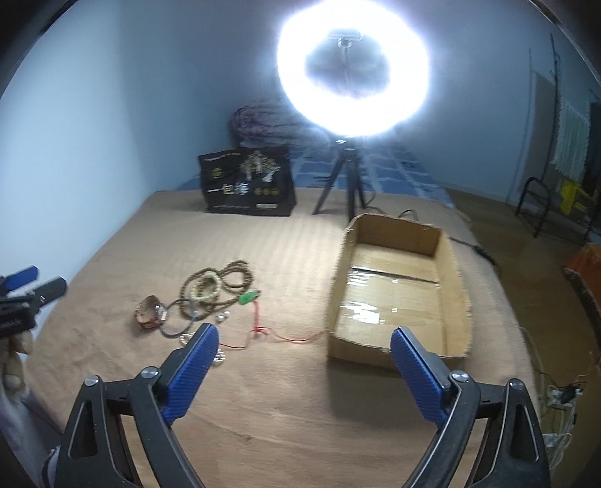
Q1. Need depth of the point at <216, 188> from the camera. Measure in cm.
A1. The distance between the lens and the point at <216, 188> is 53.5 cm.

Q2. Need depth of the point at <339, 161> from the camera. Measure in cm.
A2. The distance between the lens and the point at <339, 161> is 44.6 cm.

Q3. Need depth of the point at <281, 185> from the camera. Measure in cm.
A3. The distance between the lens and the point at <281, 185> is 50.2 cm.

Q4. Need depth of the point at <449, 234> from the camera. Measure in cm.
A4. The distance between the lens and the point at <449, 234> is 46.8 cm.

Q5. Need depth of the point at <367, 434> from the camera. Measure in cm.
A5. The distance between the lens and the point at <367, 434> is 19.0 cm.

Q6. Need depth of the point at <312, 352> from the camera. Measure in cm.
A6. The distance between the lens and the point at <312, 352> is 27.4 cm.

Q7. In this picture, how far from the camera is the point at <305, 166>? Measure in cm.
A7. The point at <305, 166> sits 86.4 cm from the camera.

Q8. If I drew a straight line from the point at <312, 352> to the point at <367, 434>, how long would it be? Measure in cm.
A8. The real-world distance between the point at <312, 352> and the point at <367, 434> is approximately 12.4 cm.

